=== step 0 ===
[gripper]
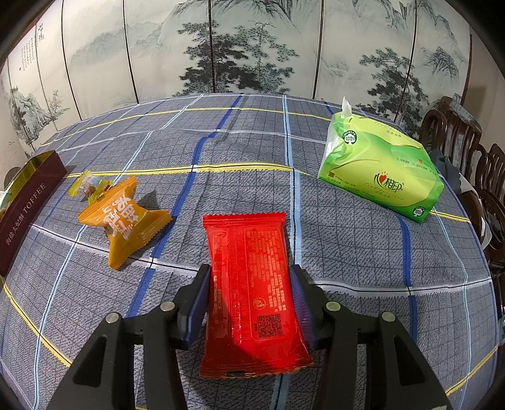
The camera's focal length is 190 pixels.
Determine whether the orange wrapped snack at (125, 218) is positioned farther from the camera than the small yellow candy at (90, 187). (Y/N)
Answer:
N.
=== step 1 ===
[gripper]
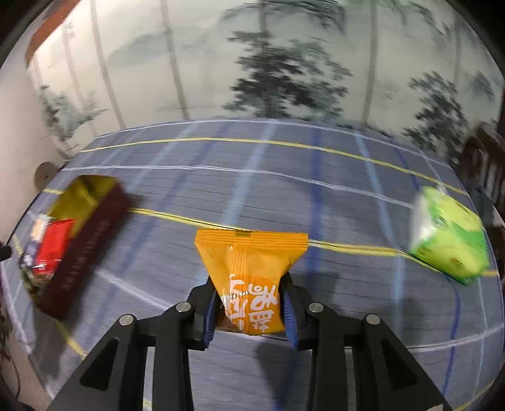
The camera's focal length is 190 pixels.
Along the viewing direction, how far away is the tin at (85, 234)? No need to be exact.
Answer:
0.19m.
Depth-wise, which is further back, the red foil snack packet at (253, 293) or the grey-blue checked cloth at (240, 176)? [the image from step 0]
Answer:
The grey-blue checked cloth.
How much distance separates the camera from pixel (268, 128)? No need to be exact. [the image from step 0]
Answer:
0.27m.
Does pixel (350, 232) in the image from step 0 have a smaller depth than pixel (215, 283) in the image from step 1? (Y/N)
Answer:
N.
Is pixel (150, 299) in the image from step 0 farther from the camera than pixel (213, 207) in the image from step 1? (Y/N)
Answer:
N.
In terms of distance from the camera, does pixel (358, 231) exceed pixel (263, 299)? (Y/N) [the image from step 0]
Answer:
Y.
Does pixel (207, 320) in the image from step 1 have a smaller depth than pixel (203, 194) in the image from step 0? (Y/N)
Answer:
Y.
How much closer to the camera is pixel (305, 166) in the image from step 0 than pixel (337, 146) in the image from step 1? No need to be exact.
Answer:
0.13m.
